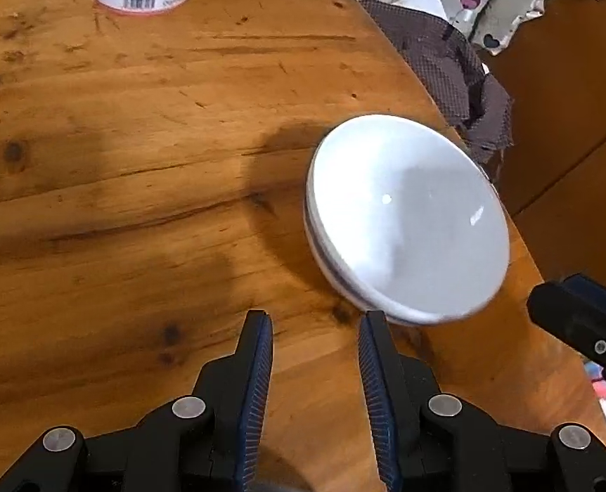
the point at <545, 190> distance to camera (cm) = 88.4
the point at <281, 344> camera depth (cm) = 21.3
stacked white bowls pixel = <406, 221>
